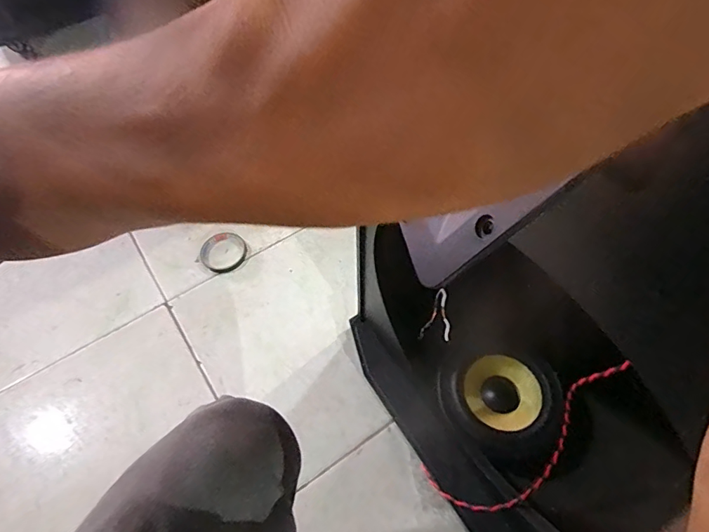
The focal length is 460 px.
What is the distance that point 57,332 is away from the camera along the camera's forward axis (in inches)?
30.77

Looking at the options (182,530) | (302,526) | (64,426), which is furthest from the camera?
(64,426)

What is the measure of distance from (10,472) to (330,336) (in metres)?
0.51

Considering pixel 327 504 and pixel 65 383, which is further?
pixel 65 383

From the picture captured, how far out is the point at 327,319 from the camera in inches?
31.72

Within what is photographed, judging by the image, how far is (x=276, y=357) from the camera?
30.54 inches

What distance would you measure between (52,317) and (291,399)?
0.44 meters

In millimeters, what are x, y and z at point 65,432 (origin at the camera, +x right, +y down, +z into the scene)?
(-436, 252, 695)

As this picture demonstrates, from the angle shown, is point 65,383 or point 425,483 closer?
point 425,483

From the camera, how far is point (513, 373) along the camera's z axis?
646mm

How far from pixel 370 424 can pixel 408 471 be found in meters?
0.09

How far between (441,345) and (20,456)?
643 mm

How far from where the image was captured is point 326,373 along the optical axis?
0.76 meters

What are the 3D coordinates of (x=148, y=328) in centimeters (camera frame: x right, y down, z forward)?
(-35.5, 10.8, 79.3)

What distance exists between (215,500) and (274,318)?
0.50m

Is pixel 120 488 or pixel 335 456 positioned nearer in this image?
pixel 120 488

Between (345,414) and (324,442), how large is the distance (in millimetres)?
53

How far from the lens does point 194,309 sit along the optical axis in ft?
2.67

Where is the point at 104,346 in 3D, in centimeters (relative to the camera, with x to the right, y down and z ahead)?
(-42.3, 13.6, 77.8)

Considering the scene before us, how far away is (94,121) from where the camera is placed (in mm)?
117

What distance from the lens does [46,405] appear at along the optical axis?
0.72m

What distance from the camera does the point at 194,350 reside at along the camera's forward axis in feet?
2.54

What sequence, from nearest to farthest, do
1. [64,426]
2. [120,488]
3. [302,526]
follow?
[120,488] < [302,526] < [64,426]
